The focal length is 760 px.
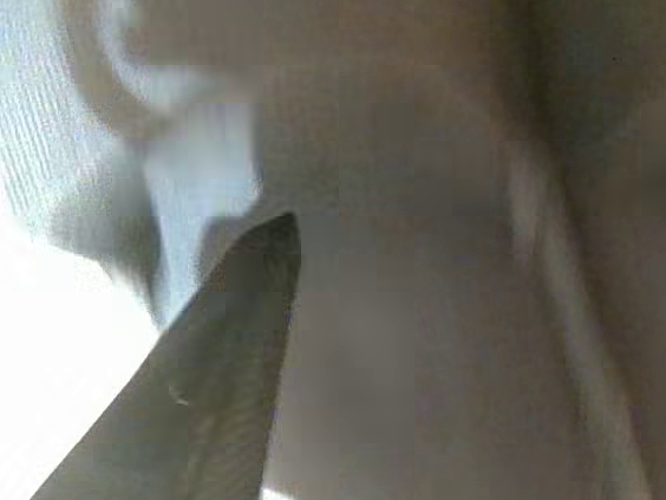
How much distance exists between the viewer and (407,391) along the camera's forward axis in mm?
132

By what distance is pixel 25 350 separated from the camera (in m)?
0.173

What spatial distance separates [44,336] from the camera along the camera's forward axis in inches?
6.72

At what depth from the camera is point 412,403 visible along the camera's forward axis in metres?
0.133

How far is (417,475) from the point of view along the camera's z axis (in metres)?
0.135

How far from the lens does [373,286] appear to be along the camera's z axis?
12.5 cm
